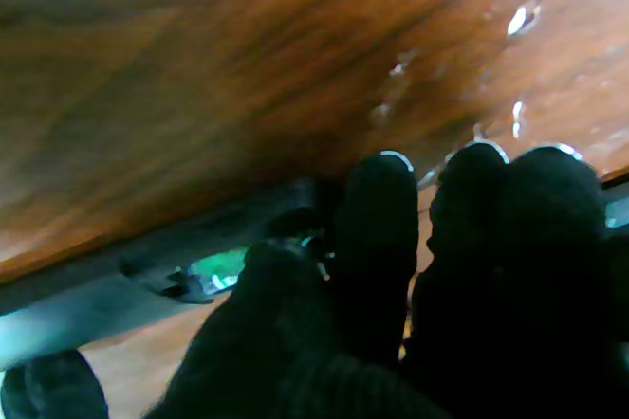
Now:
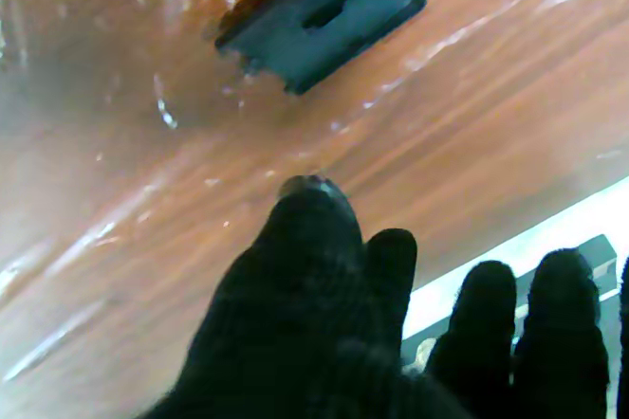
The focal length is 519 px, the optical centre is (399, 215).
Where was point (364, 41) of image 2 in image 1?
out of view
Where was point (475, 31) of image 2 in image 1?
out of view
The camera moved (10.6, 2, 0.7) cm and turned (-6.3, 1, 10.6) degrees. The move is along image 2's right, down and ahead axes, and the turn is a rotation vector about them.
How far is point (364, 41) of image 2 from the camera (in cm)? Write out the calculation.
Same point in image 1: out of view, so can't triangulate
Estimated depth ≈ 18.1 cm
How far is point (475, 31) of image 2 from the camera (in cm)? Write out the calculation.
Same point in image 1: out of view, so can't triangulate
Estimated depth ≈ 20.3 cm
